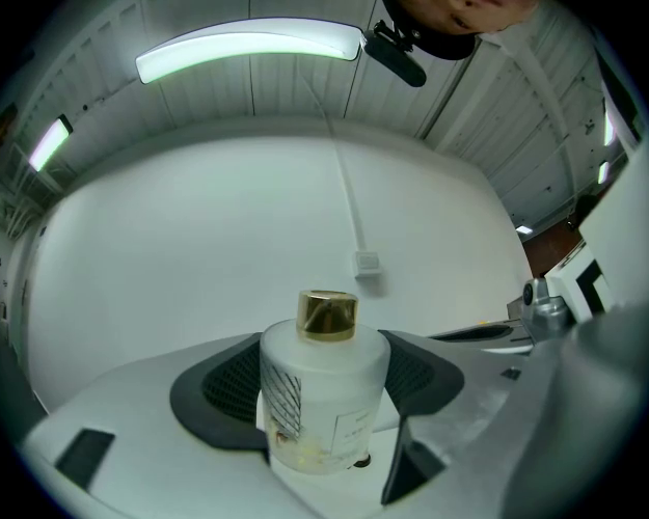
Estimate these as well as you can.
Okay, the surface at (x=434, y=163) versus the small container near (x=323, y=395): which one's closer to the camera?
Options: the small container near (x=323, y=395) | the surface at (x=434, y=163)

the small container near (x=323, y=395)

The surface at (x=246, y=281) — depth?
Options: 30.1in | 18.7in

18.7in

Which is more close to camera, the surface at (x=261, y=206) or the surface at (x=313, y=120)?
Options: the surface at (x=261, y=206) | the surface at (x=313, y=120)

the surface at (x=261, y=206)

